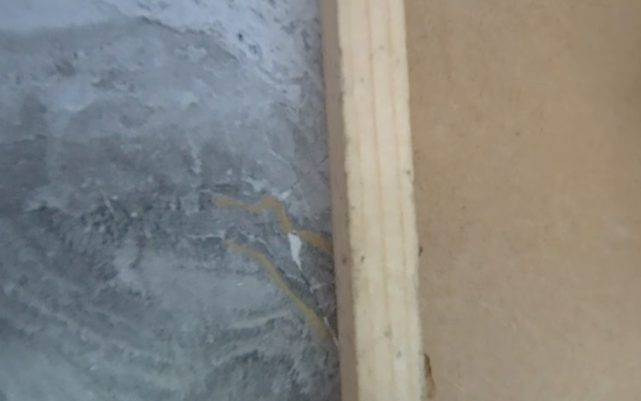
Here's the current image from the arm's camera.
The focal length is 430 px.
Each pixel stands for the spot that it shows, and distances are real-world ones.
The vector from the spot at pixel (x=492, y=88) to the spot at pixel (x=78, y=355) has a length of 106 millimeters.
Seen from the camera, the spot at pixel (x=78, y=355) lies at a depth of 96 millimeters.
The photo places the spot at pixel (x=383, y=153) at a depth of 87 millimeters.
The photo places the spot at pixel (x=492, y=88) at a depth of 102 millimeters.
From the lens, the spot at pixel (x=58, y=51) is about 102 millimeters away.
